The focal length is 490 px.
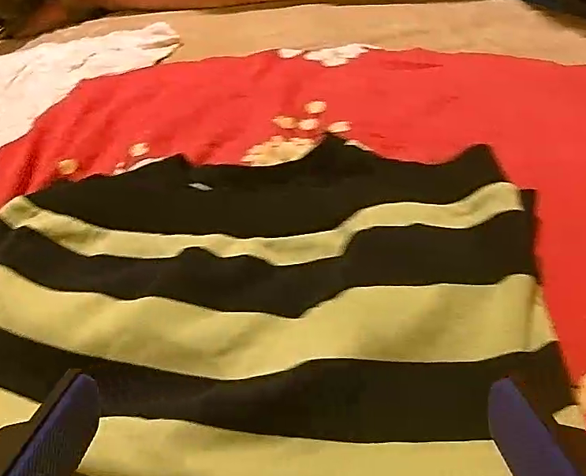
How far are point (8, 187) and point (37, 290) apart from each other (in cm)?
19.8

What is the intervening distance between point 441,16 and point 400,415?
0.611 m

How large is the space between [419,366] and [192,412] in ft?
0.367

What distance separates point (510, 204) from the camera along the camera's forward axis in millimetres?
258

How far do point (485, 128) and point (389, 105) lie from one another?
0.095m

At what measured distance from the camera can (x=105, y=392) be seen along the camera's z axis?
24.4cm

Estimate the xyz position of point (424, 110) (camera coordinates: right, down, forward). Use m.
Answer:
(0.120, -0.117, 0.421)

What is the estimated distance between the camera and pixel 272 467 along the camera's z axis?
201 millimetres

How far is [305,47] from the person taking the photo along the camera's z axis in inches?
23.66

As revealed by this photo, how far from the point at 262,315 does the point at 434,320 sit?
0.306 feet

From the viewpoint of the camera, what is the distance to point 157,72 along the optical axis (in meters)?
0.571

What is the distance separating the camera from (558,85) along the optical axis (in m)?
0.425

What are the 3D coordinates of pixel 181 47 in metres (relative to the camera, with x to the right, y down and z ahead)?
(-0.171, -0.293, 0.691)

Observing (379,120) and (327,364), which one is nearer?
(327,364)

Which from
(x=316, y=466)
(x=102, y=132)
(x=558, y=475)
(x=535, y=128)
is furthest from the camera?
(x=102, y=132)

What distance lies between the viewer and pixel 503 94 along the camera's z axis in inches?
16.71

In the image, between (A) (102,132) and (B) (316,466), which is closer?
(B) (316,466)

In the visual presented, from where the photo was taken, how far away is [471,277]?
0.243 metres

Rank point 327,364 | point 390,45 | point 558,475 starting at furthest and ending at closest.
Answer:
point 390,45, point 327,364, point 558,475

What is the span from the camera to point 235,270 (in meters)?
0.285

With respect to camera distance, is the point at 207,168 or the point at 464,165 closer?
the point at 464,165

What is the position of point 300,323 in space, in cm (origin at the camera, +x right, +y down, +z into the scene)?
(0.4, 4.6, 25.6)

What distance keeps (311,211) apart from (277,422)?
5.72 inches
